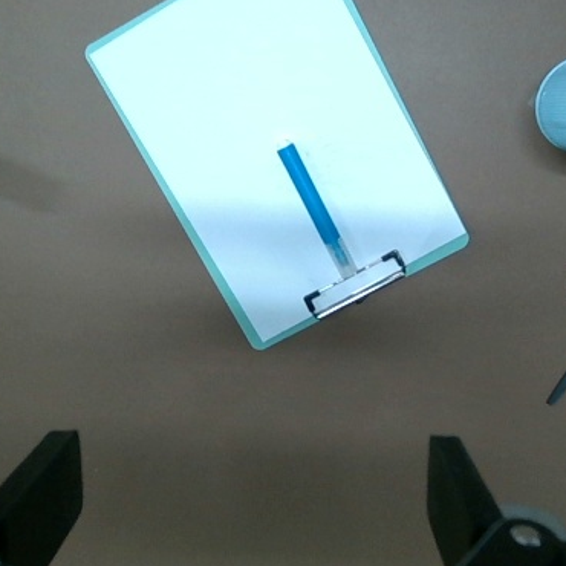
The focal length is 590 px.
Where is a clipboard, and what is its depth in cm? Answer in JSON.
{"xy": [256, 63], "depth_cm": 50.7}
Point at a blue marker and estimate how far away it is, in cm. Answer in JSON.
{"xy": [289, 156], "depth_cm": 50.9}
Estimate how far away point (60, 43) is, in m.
0.509
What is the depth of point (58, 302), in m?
0.550
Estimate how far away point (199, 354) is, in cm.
55.6
